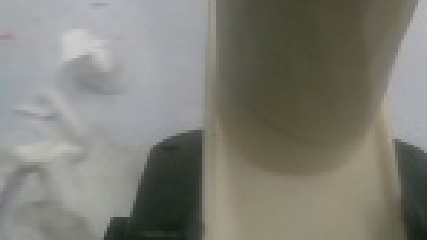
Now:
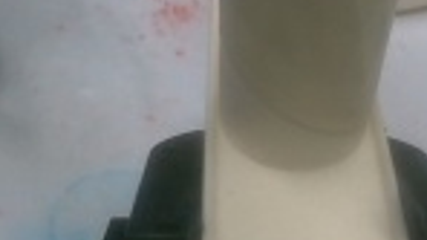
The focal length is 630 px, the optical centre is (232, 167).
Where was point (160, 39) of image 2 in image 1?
out of view
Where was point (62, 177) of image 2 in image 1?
out of view
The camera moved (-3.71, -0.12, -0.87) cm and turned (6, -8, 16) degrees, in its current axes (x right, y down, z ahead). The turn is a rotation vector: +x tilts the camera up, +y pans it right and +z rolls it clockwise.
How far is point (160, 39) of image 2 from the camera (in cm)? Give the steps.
In image 1: out of view, so can't triangulate
Depth by eye ≈ 29.0 cm
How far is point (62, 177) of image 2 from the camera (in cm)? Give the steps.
In image 1: out of view, so can't triangulate
Depth by eye ≈ 22.8 cm
